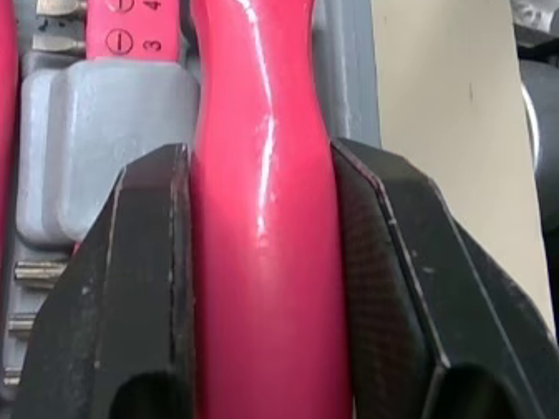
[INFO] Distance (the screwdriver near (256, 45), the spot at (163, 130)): 0.7 inches
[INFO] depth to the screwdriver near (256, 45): 3.6 inches
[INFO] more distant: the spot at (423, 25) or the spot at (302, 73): The spot at (423, 25)
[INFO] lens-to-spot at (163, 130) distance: 3.7 inches
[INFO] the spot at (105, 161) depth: 3.6 inches
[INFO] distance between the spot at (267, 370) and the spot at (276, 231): 0.6 inches
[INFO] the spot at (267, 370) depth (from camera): 3.0 inches
